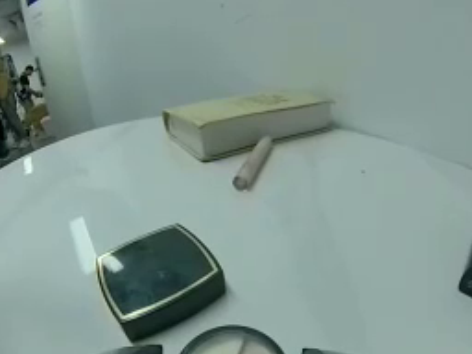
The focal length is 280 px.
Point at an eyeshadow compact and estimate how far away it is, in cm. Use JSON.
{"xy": [157, 279], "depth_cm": 15.4}
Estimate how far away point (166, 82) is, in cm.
88.5
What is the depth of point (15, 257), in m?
0.21
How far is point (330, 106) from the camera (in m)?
0.39
